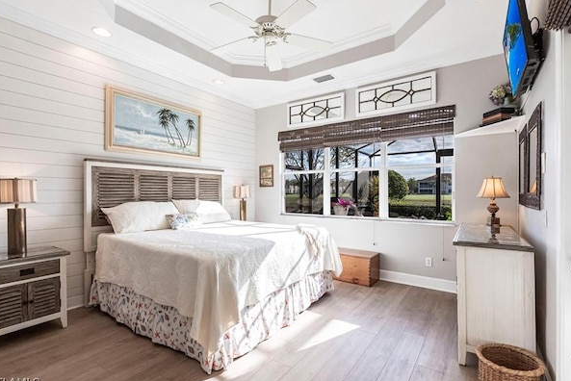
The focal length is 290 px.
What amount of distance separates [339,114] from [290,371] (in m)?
3.64

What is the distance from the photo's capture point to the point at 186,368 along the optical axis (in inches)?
81.8

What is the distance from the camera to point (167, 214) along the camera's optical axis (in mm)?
3659

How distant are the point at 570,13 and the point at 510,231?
6.61 feet

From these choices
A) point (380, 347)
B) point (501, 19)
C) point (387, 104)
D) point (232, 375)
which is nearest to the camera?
point (232, 375)

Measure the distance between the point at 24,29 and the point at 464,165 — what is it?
4987mm

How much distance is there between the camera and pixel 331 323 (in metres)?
2.81

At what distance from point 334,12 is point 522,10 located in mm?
1757

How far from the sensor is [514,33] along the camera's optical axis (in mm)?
2033

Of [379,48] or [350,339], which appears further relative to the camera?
[379,48]

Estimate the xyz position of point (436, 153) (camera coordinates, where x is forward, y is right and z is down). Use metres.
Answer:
(3.90, 2.02, -0.50)

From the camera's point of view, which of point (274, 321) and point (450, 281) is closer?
point (274, 321)

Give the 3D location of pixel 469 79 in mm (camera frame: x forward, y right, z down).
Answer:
(3565, 2247, -1362)

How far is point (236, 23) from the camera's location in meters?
3.28

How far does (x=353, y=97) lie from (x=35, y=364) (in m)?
4.60

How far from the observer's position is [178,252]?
2293 millimetres

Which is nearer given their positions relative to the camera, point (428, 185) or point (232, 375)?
point (232, 375)

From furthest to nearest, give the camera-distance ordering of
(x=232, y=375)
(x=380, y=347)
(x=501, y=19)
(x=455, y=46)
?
1. (x=455, y=46)
2. (x=501, y=19)
3. (x=380, y=347)
4. (x=232, y=375)

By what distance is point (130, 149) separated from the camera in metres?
3.68

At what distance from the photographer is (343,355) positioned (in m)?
2.26

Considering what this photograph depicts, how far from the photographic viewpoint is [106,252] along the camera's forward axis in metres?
2.98

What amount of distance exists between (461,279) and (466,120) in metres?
2.27

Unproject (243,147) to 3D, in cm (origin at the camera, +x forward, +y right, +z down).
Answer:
(539, -79, -80)
